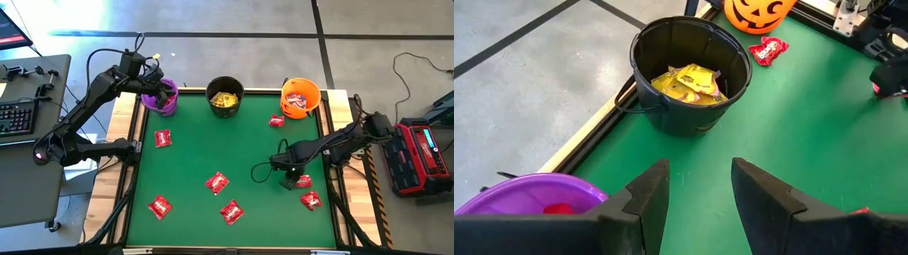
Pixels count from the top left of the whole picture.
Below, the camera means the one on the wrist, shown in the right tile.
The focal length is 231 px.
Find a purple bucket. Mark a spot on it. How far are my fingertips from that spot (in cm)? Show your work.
Where the fingertips would meet: pixel (703, 169), depth ≈ 11.0 cm
Purple bucket: pixel (518, 202), depth ≈ 23.4 cm
Forward = object depth - fingertip depth = 23.4 - 11.0 = 12.4 cm
Right of the fingertips ≈ -17.9 cm
Down from the fingertips ≈ 5.6 cm
Distance = √(forward² + right² + down²) = √(12.4² + (-17.9)² + 5.6²) = 22.5 cm
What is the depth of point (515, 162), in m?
1.164
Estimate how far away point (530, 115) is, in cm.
129.2
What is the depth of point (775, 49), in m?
0.522
